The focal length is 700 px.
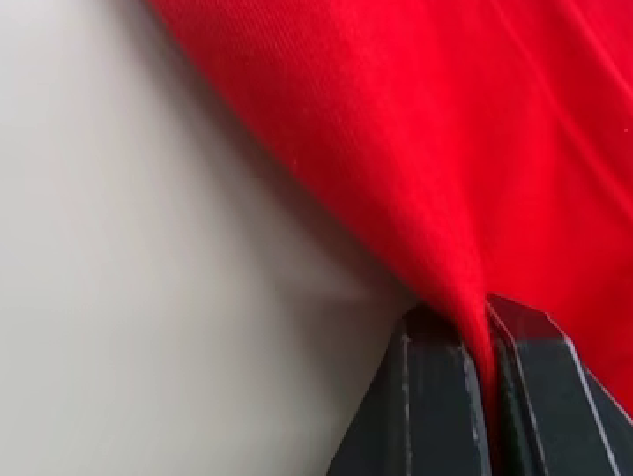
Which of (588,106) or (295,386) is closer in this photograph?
(295,386)

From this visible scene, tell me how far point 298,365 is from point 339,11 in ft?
0.153

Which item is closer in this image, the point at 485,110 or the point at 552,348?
the point at 552,348

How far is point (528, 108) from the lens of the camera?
120 millimetres

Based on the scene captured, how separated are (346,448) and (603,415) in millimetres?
25

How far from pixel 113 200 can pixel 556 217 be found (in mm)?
67

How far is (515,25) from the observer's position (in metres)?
0.134

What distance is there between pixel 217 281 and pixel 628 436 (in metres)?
0.052

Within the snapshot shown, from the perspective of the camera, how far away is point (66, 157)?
0.091 metres

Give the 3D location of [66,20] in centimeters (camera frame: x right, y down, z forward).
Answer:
(-3.4, -3.0, 10.0)

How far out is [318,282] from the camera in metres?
0.091

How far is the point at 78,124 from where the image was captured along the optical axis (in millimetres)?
93

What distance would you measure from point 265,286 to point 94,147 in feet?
0.093

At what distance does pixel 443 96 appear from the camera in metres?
0.112

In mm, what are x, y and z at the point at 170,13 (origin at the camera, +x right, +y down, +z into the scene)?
(-20, -30, 98)

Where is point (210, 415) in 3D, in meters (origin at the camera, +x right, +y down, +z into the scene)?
(-0.012, 0.021, 0.083)

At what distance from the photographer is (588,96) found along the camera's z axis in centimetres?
12.9

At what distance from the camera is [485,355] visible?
7.0 cm

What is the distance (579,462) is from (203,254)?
5.3 cm

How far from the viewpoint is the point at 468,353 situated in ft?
0.229
